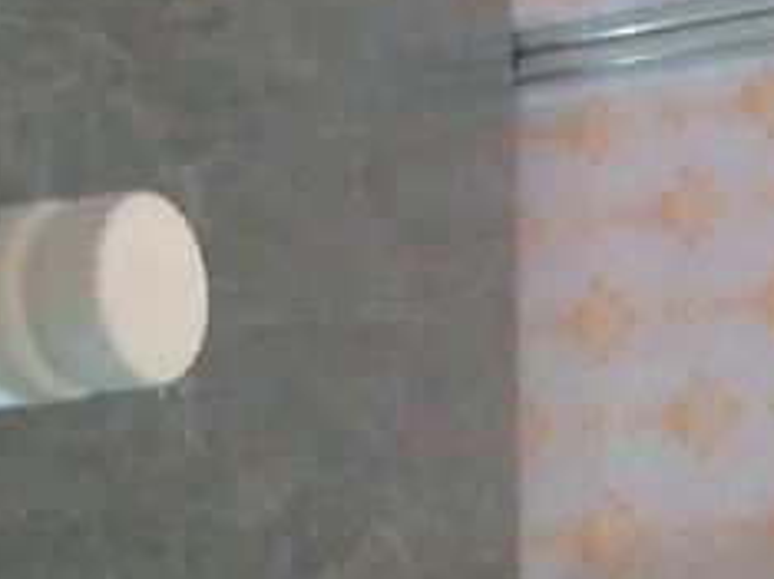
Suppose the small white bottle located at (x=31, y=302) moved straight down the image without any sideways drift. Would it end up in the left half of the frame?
yes
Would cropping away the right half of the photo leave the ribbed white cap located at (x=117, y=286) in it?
yes
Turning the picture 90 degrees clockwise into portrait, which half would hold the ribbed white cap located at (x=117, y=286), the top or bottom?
top
